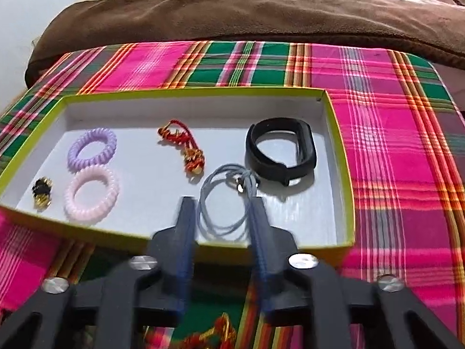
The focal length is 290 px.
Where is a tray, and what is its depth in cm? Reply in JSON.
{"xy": [315, 207], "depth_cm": 19.4}
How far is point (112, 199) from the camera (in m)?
0.214
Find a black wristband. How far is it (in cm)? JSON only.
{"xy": [265, 167], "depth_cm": 20.8}
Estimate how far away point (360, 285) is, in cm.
6.9
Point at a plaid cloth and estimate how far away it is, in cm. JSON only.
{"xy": [431, 226], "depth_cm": 16.3}
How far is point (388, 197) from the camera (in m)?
0.190
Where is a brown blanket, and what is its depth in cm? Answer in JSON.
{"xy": [383, 0], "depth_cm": 70.9}
